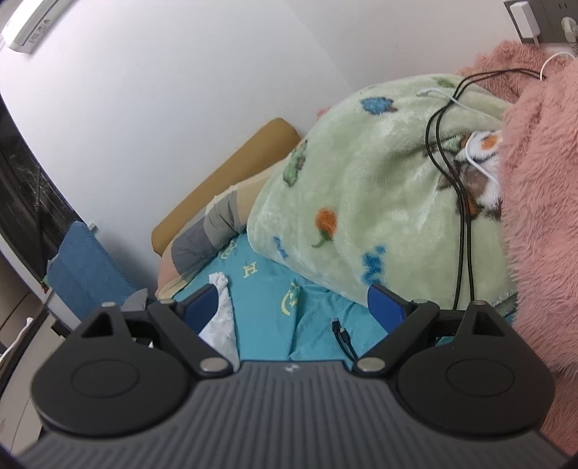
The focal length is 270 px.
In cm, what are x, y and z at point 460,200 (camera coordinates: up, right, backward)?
(2.3, 15.7, -21.7)

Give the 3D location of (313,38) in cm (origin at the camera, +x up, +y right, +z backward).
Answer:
(85.0, 8.8, -101.2)

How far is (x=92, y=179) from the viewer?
3.597ft

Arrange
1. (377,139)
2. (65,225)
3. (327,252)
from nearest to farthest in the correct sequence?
(377,139)
(327,252)
(65,225)

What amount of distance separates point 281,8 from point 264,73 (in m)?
0.343

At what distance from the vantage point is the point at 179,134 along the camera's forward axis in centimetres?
110.1

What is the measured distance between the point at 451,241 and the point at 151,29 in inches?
54.84

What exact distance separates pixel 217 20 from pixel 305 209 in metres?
1.109

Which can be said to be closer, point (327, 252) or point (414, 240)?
point (414, 240)

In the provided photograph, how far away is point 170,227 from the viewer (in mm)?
1126

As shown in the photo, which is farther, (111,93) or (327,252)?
(111,93)

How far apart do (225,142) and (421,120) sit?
1007 mm

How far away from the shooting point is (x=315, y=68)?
107.1 centimetres

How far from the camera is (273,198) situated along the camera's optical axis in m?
0.469

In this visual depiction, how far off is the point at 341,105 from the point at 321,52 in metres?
0.882

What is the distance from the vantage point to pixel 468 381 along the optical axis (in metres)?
0.043

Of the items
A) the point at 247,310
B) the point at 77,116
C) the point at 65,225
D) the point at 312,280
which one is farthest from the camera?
the point at 65,225

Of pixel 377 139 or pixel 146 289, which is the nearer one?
pixel 377 139

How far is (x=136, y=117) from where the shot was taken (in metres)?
1.032

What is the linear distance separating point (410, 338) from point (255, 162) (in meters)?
1.075

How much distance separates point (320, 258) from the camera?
0.372 m

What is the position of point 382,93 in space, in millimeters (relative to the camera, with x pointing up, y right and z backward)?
(200, 134, -358)

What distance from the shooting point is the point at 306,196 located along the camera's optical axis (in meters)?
0.377
